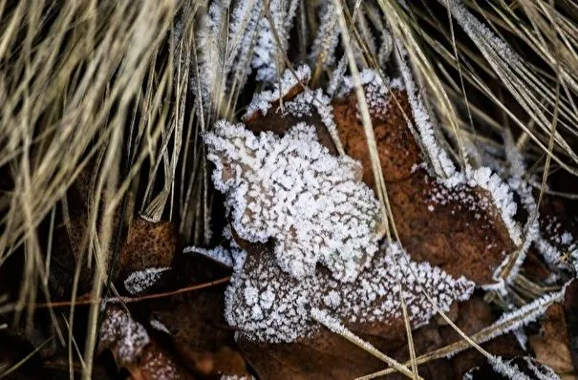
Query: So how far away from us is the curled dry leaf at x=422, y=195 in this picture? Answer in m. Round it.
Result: Maybe 0.28 meters.
